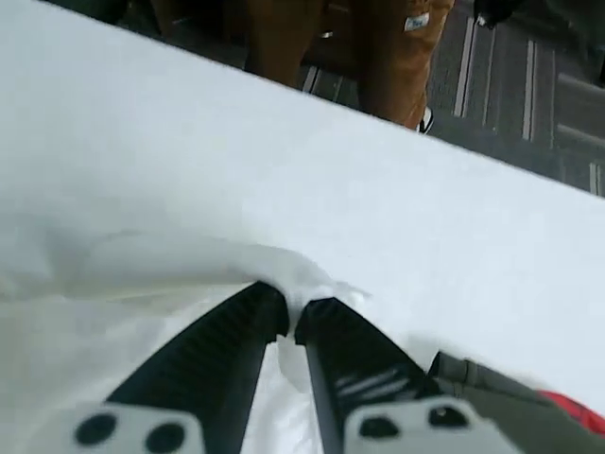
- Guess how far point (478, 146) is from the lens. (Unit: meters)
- About 1.197 meters from the camera.
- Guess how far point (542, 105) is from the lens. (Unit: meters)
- About 1.300 meters from the camera.
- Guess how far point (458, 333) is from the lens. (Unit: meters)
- About 0.326 meters from the camera.
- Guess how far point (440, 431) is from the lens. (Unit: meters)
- About 0.073 meters from the camera.
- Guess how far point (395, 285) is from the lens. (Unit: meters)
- About 0.332 meters from the camera.
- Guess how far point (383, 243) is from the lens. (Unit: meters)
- About 0.343 meters from the camera.
